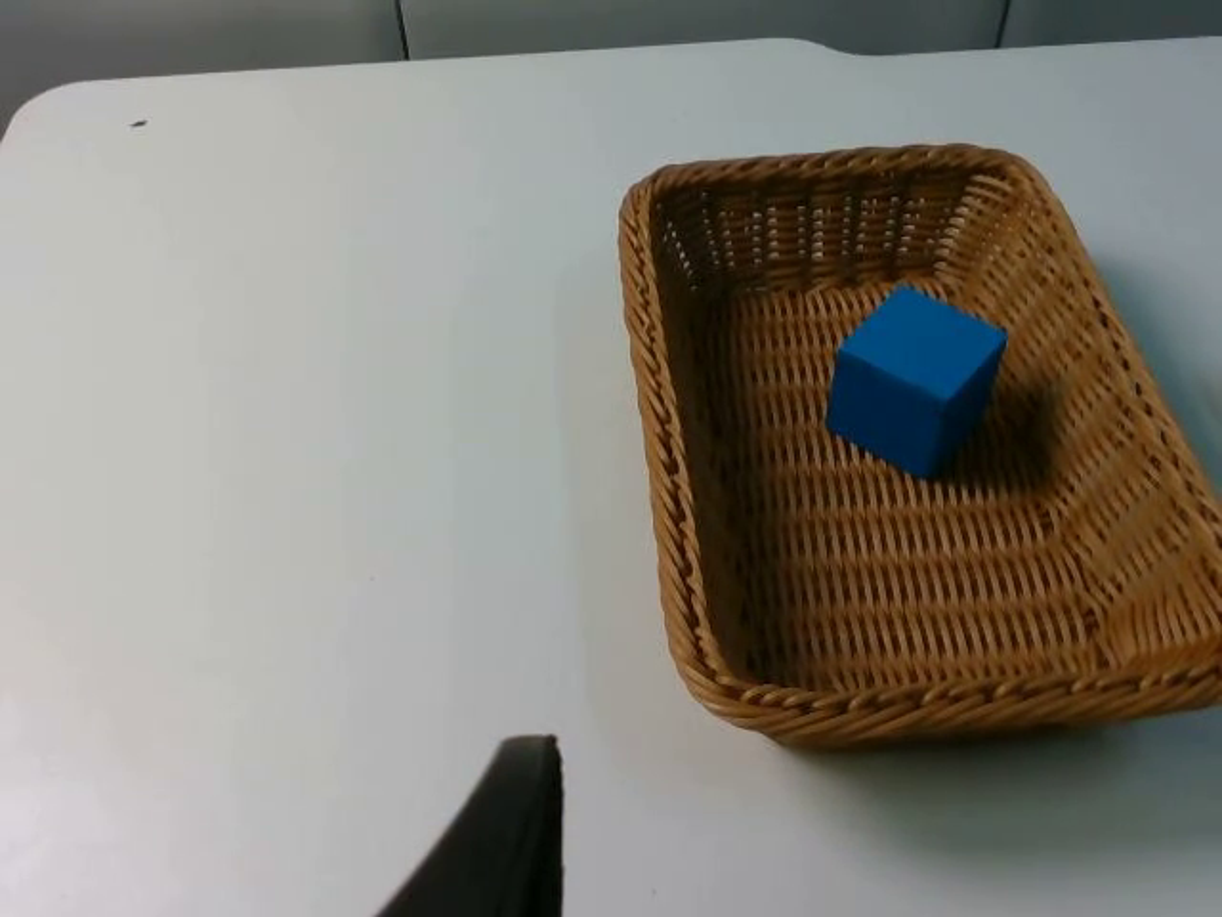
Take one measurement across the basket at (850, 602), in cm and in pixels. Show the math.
Physical size ≈ 19.9 cm
Edges: (647, 466), (1170, 416)
Size in pixels = √((1170 - 647)² + (466 - 416)²) = 525 px
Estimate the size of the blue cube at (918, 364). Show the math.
Physical size ≈ 6.8 cm
Edges: (875, 453), (948, 306)
Size in pixels = √((948 - 875)² + (453 - 306)²) = 164 px
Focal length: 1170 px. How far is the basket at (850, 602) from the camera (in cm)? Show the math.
Distance from the camera = focal length × physical size / size in pixels = 1170 × 19.9 / 525 = 44.3 cm
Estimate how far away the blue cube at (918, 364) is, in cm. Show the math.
Distance from the camera = focal length × physical size / size in pixels = 1170 × 6.8 / 164 = 48.5 cm
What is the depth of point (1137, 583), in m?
0.443
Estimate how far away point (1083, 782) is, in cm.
42.4
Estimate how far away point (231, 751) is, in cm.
44.2
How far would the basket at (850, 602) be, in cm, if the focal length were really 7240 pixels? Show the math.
Distance from the camera = focal length × physical size / size in pixels = 7240 × 19.9 / 525 = 274.4 cm
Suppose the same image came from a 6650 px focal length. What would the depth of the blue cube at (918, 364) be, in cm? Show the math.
Distance from the camera = focal length × physical size / size in pixels = 6650 × 6.8 / 164 = 275.7 cm
